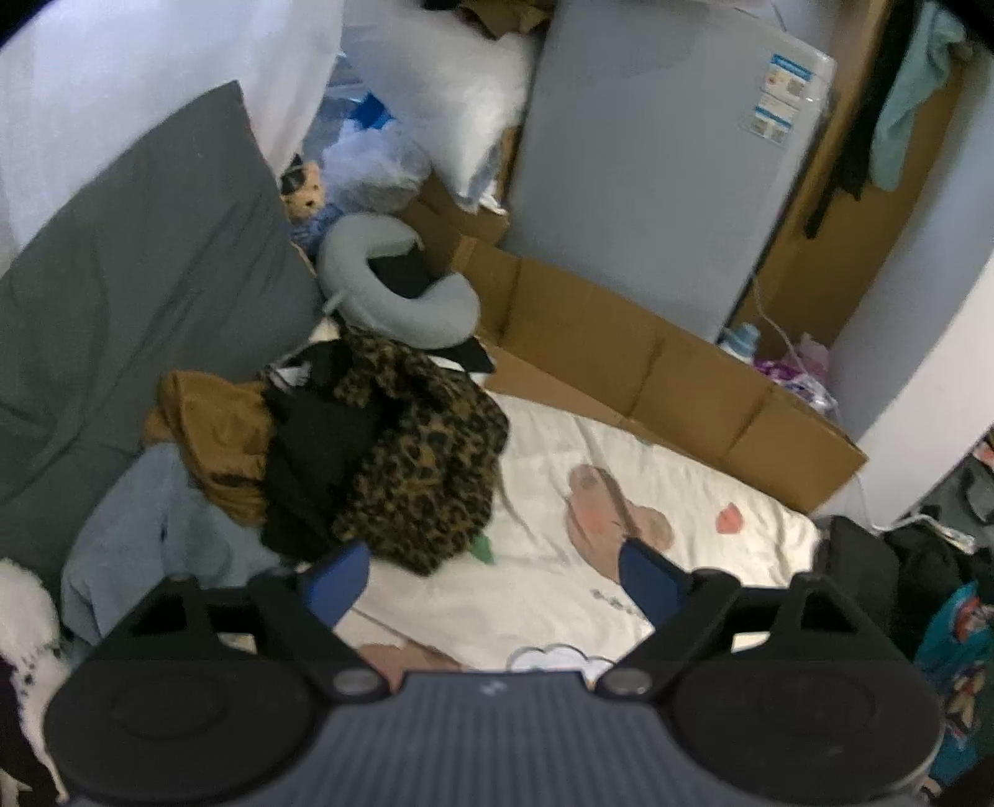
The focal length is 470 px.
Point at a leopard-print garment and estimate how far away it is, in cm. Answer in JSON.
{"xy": [422, 488], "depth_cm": 47.7}
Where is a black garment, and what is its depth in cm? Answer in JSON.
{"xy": [850, 172], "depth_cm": 49.8}
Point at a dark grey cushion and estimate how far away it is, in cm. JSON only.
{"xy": [171, 264], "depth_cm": 37.8}
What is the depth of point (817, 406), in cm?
60.6
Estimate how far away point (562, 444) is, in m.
0.691
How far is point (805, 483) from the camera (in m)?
0.653
